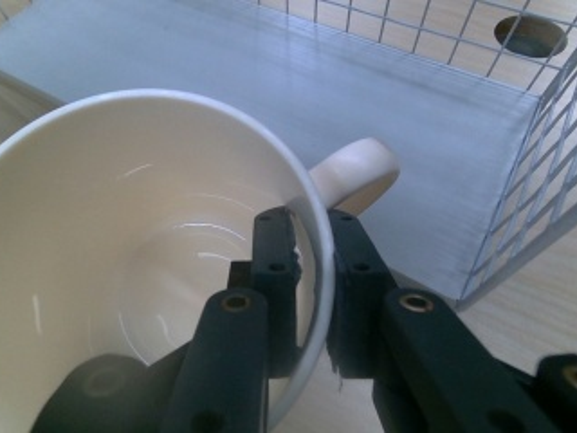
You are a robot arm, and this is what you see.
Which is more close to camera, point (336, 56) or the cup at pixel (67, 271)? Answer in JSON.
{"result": "cup at pixel (67, 271)"}
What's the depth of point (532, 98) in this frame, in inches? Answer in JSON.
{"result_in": 9.9}
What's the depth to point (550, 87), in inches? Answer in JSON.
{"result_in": 9.7}
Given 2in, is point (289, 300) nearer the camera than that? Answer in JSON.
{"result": false}
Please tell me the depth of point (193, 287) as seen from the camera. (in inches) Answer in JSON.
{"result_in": 7.1}
